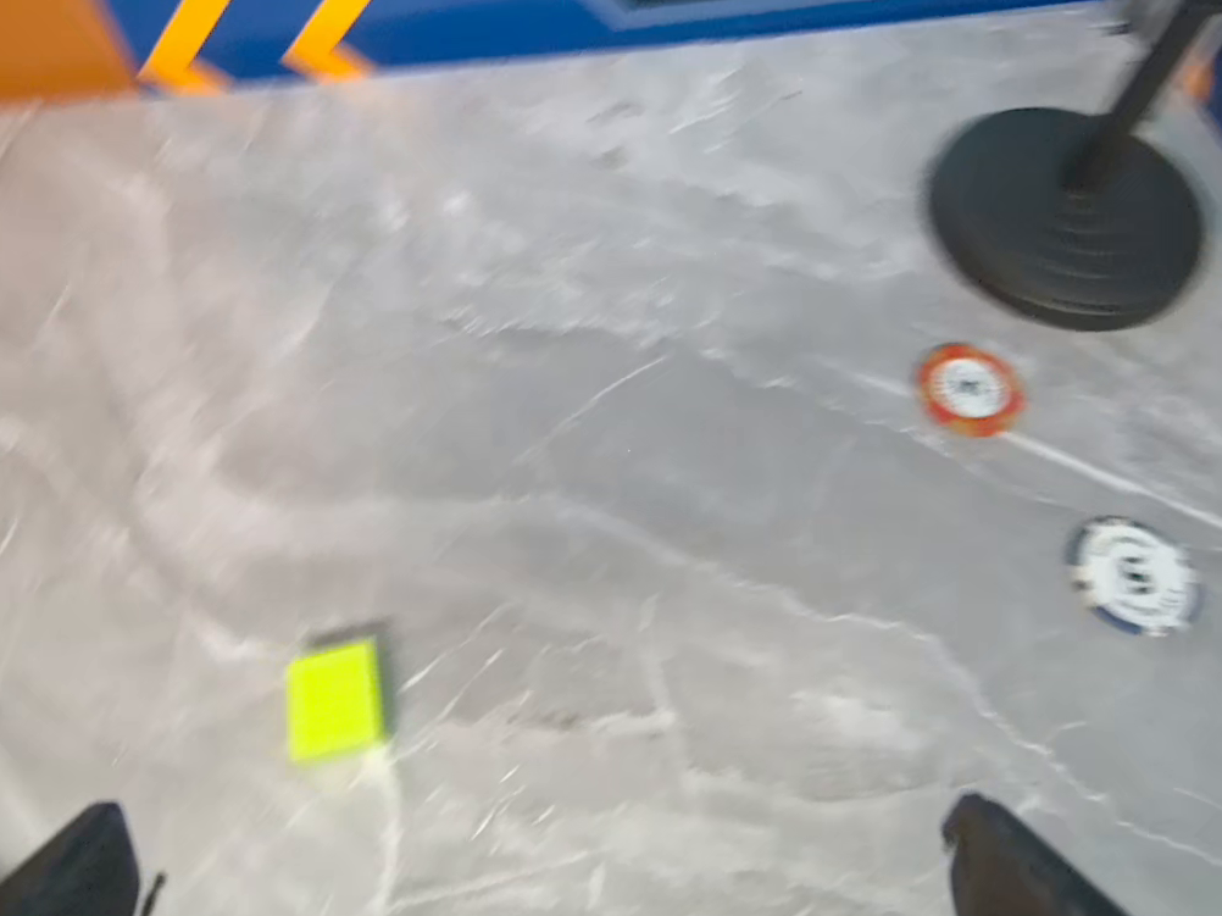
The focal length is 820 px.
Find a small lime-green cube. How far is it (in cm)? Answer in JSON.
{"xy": [337, 679], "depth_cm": 28.1}
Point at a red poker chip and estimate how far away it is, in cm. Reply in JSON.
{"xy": [971, 389], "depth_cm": 33.9}
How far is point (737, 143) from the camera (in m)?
0.421
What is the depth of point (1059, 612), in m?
0.292
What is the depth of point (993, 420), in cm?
33.1
